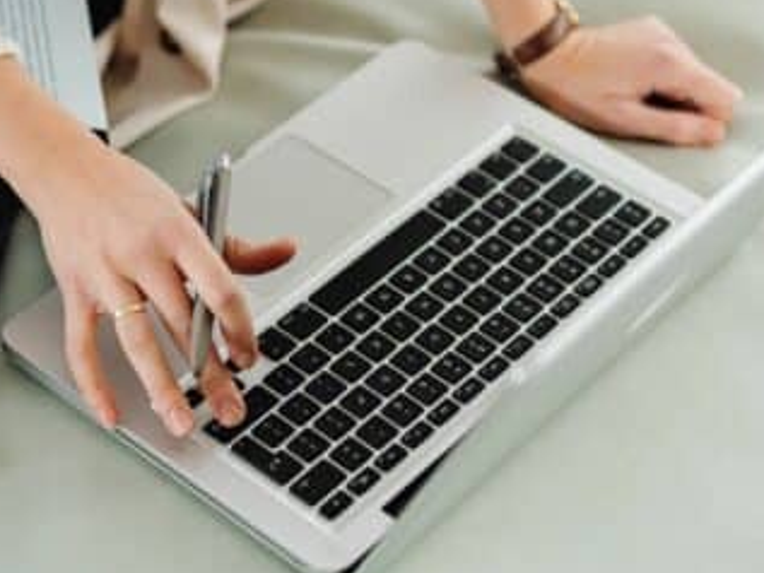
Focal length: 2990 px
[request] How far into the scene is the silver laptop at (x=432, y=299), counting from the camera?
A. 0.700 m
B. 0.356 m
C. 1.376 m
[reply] C
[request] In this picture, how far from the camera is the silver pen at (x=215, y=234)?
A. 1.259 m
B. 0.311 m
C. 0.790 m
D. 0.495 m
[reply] A
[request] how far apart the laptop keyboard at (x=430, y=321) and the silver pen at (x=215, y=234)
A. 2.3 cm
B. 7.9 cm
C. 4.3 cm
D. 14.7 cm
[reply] D
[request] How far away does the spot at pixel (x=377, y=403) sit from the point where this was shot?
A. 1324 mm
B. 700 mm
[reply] A
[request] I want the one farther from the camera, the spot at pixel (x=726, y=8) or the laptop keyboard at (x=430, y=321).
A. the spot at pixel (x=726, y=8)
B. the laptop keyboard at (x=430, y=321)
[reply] A
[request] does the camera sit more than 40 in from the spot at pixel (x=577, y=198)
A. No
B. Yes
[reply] B
